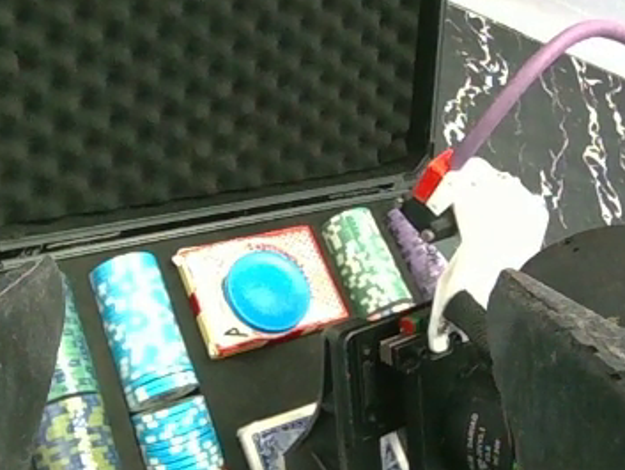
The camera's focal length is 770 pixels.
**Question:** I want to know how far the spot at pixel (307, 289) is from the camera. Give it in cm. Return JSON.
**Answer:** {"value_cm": 45.5}

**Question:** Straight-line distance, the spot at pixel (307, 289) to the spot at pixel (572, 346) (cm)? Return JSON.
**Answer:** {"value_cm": 35.0}

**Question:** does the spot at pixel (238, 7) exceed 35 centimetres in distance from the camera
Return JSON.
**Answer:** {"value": true}

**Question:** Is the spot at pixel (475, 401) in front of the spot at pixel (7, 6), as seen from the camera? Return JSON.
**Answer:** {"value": true}

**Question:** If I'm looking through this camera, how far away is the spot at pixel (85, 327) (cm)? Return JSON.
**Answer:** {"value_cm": 40.7}

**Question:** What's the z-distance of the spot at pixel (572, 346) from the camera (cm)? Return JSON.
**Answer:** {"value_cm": 10.8}

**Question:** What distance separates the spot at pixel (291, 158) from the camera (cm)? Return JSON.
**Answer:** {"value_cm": 51.2}

